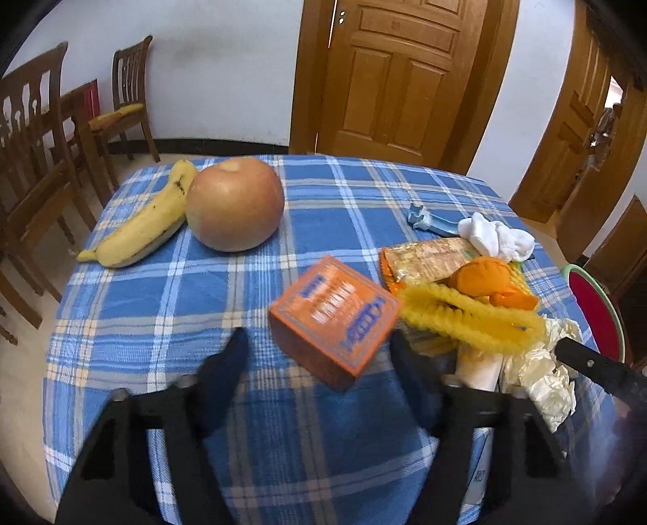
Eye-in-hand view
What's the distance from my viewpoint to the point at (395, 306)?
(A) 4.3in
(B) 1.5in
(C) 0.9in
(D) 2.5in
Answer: A
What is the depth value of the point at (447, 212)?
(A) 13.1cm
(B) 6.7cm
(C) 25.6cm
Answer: C
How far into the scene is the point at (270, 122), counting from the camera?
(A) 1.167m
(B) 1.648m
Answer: A
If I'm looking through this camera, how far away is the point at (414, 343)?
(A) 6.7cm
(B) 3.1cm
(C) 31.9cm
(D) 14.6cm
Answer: D
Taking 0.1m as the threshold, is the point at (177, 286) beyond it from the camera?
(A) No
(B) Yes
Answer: B
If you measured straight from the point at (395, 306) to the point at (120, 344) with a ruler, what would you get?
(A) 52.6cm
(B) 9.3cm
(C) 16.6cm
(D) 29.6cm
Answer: C
